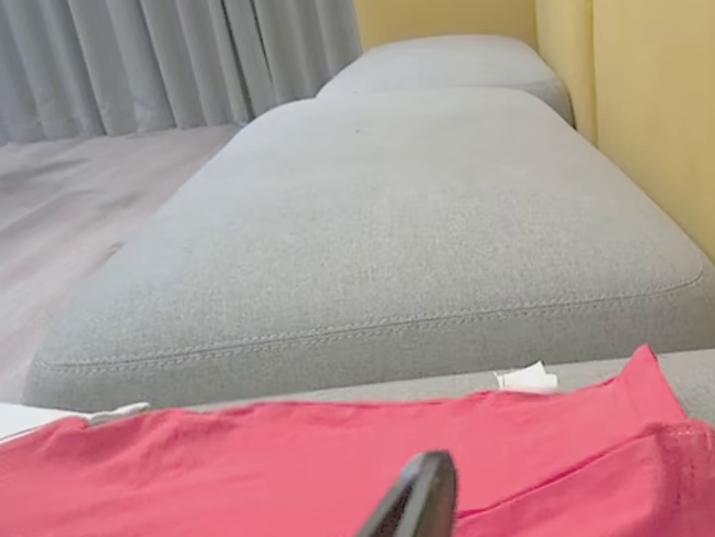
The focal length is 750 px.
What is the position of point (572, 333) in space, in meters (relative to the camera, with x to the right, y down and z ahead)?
(0.155, 0.044, 0.548)

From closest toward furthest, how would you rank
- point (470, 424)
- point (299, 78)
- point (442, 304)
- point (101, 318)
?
point (470, 424) → point (442, 304) → point (101, 318) → point (299, 78)

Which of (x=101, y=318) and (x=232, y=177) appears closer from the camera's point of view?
(x=101, y=318)

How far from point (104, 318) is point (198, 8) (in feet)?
10.681

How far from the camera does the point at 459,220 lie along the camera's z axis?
2.183 feet

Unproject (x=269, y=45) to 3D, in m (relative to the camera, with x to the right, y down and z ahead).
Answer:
(-0.334, -0.930, 3.680)

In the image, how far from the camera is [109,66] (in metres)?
3.800

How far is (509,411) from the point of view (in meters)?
0.325

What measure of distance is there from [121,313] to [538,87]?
1241 mm

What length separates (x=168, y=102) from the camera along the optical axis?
3821 mm

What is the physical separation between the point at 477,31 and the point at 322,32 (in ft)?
3.596

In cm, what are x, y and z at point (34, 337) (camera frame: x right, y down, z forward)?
(-57.8, 14.2, 162.6)

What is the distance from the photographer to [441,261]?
2.001ft

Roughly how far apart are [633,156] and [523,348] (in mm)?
608

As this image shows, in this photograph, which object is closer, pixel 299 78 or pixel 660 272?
pixel 660 272

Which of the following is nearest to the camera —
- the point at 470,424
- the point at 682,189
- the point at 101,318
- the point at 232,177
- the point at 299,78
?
the point at 470,424

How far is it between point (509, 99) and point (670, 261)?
77.4 cm

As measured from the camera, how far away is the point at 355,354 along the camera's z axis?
1.846 ft

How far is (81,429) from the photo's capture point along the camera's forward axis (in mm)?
351

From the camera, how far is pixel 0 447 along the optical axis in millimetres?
356

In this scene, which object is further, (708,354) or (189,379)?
(189,379)

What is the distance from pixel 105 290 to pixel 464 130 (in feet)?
1.777

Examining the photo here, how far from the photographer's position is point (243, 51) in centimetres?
369.9
